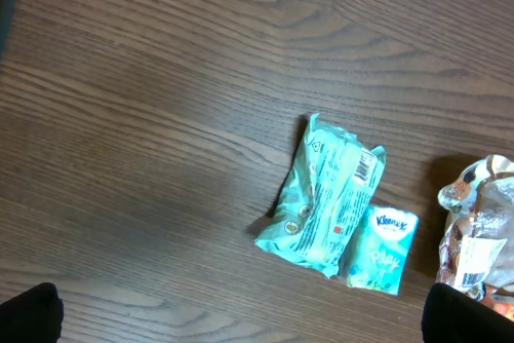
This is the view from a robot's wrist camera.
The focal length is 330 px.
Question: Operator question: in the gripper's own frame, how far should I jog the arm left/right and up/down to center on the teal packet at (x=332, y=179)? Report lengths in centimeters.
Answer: Shift 8.8 cm to the right and 4.3 cm down.

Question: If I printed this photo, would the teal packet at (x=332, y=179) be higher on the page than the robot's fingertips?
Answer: Yes.

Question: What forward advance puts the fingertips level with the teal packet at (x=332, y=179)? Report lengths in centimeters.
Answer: Still 17.8 cm.

